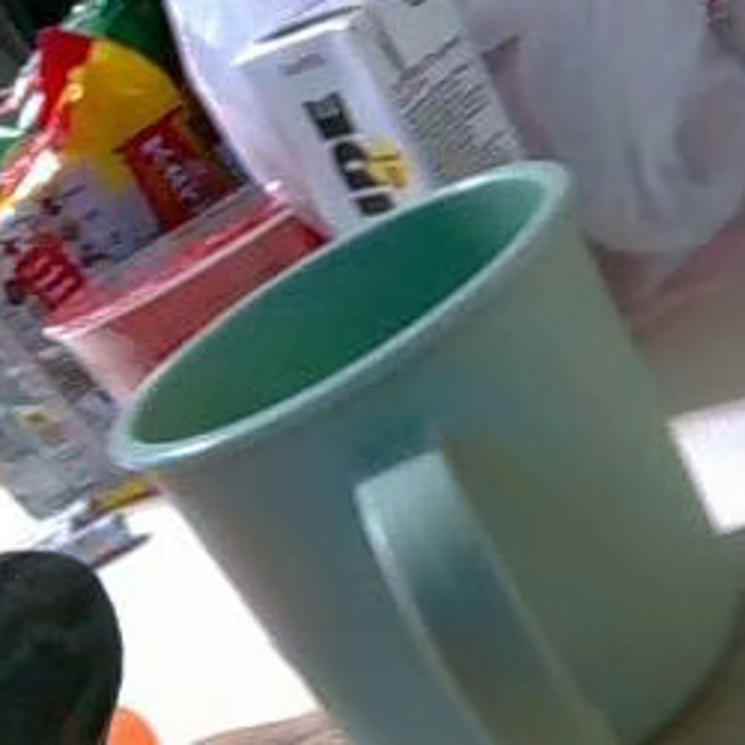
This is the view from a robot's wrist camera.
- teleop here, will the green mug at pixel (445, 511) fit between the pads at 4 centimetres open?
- No
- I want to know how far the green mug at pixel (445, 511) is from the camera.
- 14.5 centimetres
